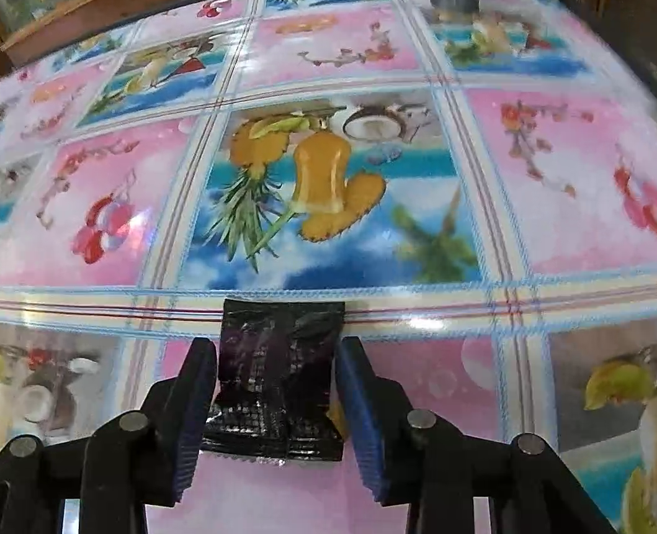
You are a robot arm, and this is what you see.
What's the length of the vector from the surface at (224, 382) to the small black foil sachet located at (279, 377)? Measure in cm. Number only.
1.8
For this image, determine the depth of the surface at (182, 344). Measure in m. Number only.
0.137
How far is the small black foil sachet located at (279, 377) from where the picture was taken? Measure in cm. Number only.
11.9
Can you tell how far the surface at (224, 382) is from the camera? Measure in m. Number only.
0.115
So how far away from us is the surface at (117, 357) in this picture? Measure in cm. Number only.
13.6
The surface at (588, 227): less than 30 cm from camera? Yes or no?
Yes
